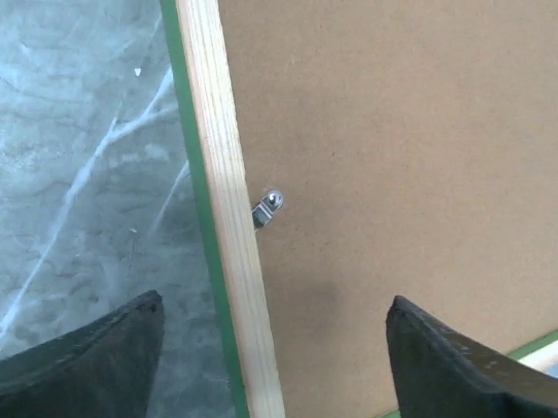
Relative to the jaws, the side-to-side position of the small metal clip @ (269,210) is 4 mm left.
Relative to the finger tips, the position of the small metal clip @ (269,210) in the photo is higher.
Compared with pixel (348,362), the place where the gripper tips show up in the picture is higher.
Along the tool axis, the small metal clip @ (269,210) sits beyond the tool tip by 43 mm.
